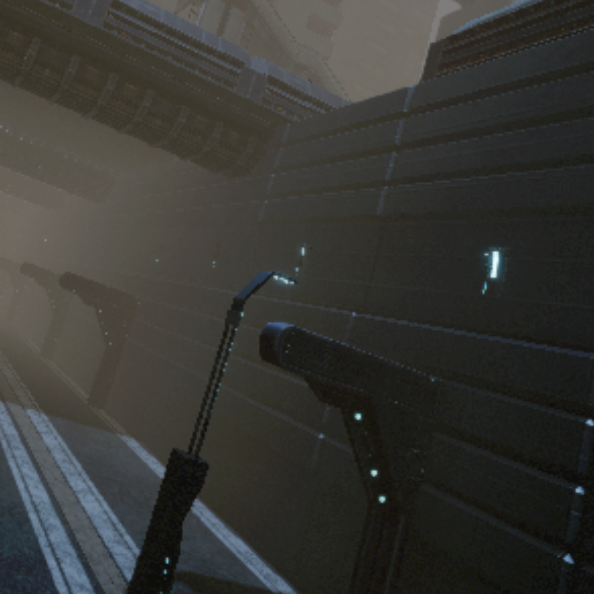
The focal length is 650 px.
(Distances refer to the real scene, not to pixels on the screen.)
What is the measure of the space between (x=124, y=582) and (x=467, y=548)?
18.5 ft

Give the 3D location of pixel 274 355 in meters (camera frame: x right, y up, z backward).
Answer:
(-0.48, -0.88, -11.52)

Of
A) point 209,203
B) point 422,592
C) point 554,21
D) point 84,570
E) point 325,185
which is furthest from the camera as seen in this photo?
point 209,203

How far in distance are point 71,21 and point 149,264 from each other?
45.0ft

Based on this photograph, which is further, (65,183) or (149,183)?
(65,183)

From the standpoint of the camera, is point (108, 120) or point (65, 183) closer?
point (108, 120)

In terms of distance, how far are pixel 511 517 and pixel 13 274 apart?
4998cm

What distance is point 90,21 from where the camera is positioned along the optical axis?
58.4ft

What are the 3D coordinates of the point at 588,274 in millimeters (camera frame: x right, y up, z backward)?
(4567, 547, -11879)

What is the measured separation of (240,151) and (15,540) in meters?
14.4

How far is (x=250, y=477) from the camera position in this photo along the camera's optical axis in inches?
715

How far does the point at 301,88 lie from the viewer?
2258 centimetres

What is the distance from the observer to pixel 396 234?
16.0 meters

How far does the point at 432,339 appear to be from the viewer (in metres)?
14.0

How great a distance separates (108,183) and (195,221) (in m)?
16.0

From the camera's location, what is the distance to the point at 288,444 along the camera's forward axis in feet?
55.2

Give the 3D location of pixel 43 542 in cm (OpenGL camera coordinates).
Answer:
(-462, -428, -1209)

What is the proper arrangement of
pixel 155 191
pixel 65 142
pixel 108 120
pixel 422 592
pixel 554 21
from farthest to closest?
pixel 65 142 → pixel 155 191 → pixel 108 120 → pixel 554 21 → pixel 422 592

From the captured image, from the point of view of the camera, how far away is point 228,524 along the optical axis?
1847 centimetres

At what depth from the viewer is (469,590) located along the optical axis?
40.3 ft

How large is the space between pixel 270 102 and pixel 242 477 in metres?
11.9

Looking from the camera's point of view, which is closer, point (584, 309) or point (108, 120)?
point (584, 309)

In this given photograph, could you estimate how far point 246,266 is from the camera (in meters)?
21.7
